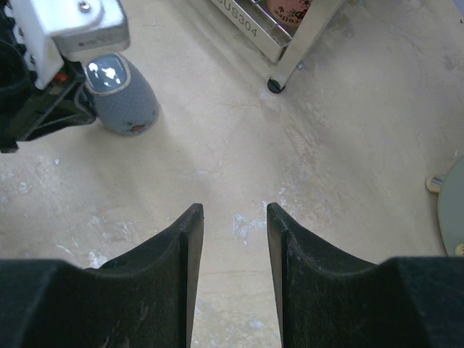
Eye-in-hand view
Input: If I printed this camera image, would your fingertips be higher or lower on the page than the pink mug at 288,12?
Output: lower
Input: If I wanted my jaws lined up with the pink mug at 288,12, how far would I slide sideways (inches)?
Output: 2.3 in right
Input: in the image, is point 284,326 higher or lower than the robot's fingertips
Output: lower
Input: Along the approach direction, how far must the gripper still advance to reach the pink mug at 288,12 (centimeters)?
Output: about 26.0 cm
